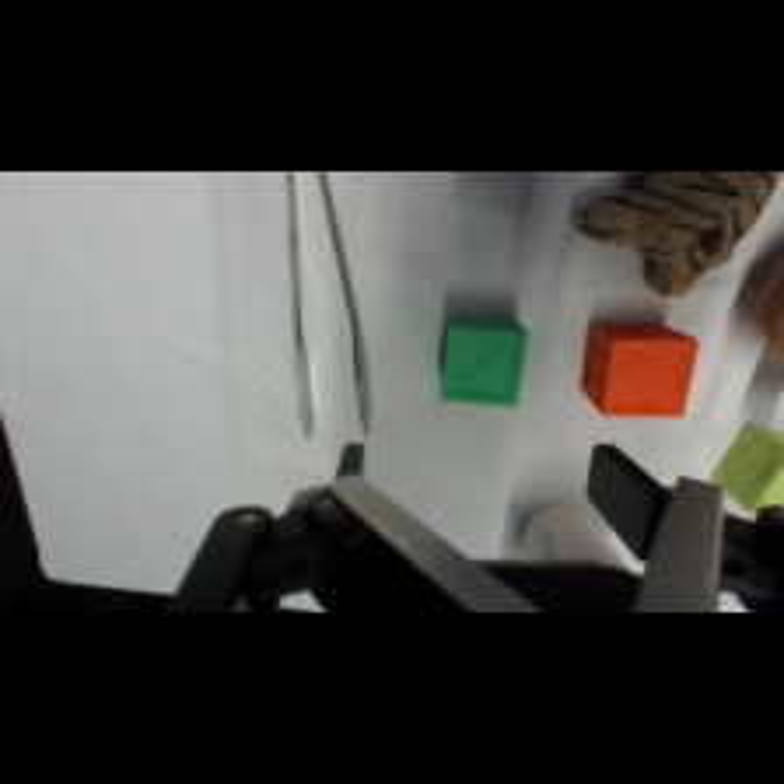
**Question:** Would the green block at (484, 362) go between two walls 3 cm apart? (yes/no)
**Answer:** No

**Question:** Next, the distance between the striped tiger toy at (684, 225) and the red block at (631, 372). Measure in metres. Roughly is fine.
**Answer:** ~0.09 m

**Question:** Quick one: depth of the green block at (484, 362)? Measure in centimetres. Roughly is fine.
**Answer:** ~30 cm

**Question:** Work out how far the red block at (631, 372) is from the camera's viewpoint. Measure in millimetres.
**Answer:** ~289 mm

